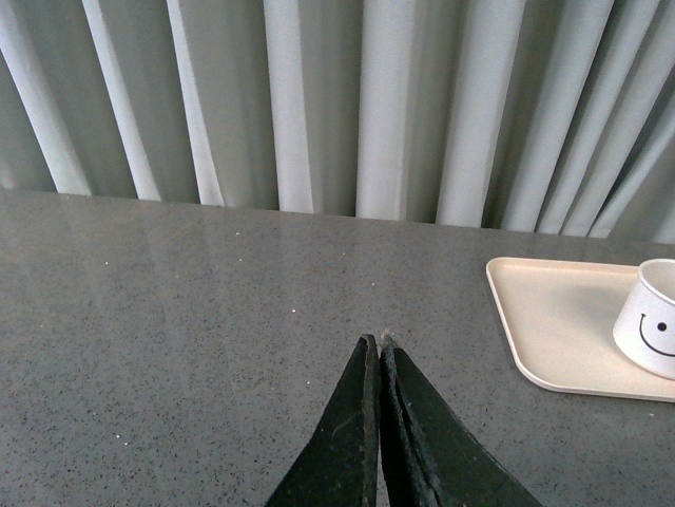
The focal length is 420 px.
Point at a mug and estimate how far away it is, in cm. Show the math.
Location: (645, 322)
Endpoints: (643, 262), (643, 368)
Apparent size = 368 - 262 = 106 px
True size ~ 10.3 cm
Distance = focal length * true size / apparent size = 420 * 10.3 / 106 = 40.8 cm
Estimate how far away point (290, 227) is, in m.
0.651
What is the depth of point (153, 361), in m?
0.407
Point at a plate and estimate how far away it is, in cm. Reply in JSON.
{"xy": [559, 306], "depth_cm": 49.4}
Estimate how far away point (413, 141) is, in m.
0.614
